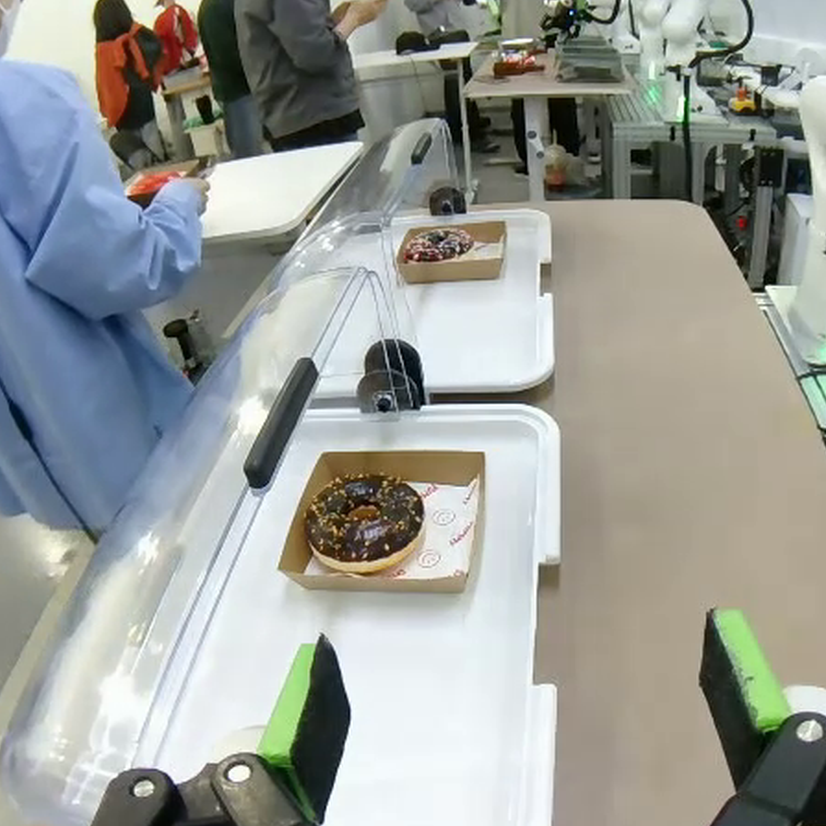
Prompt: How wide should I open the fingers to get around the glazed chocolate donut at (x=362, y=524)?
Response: 3.5 inches

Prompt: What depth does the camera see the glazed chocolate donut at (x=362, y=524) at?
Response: 19.6 inches

